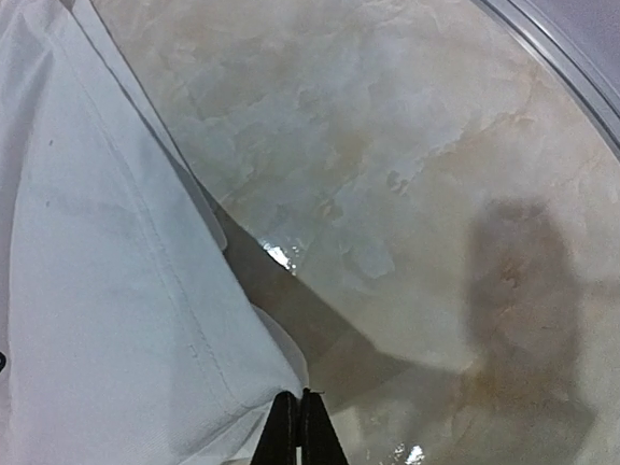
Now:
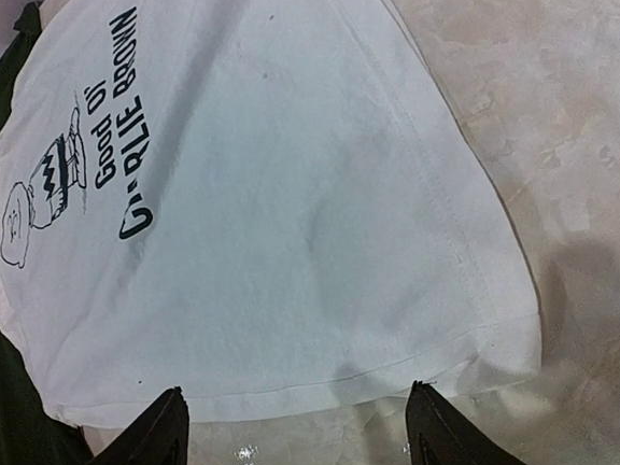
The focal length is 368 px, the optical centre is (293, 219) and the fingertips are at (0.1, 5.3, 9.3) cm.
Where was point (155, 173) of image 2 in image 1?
out of view
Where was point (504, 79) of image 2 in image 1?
[263, 140]
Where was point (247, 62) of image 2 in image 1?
[35, 193]
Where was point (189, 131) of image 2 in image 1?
[10, 269]
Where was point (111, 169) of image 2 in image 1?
out of view
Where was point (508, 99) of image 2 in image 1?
[272, 163]
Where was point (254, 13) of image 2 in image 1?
[37, 140]
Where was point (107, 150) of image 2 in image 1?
out of view
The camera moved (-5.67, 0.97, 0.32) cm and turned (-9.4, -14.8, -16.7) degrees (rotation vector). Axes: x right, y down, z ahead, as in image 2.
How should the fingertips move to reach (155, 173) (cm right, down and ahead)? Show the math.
In image 1: out of view, so can't triangulate
Depth by eye ~ 22.7 cm
Right of the camera ~ -9.0 cm
Down from the camera ~ -3.0 cm
Offset = (right, down, depth) - fingertips = (-9.0, -3.0, 22.7) - (0.1, 5.3, 9.3) = (-9.1, -8.3, 13.4) cm
Between the fingers? no
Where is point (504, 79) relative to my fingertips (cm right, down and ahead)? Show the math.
In image 1: (263, 140)
Lens distortion: too large to triangulate
Depth by eye ~ 14.0 cm
Right of the camera ~ 9.6 cm
Down from the camera ~ -6.4 cm
Offset = (right, down, depth) - fingertips = (9.6, -6.4, 14.0) - (0.1, 5.3, 9.3) = (9.5, -11.7, 4.7) cm
Between the fingers? no
